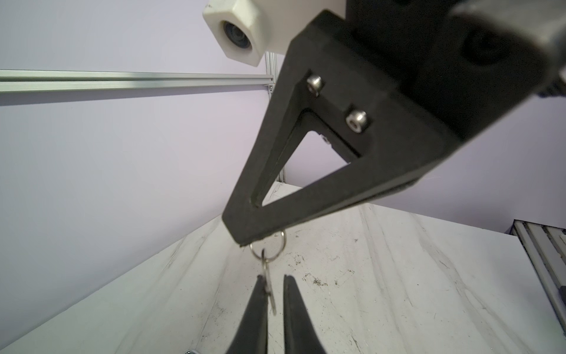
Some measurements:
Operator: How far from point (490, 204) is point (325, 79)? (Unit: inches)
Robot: Best guess: 28.0 in.
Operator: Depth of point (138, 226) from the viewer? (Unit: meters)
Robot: Maybe 0.492 m.
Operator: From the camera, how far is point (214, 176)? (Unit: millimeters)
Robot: The depth is 647 mm.
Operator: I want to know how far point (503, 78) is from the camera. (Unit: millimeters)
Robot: It's 39 mm away.
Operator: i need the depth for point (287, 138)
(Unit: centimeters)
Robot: 8.9 cm from the camera.
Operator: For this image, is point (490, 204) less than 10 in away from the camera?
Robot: No
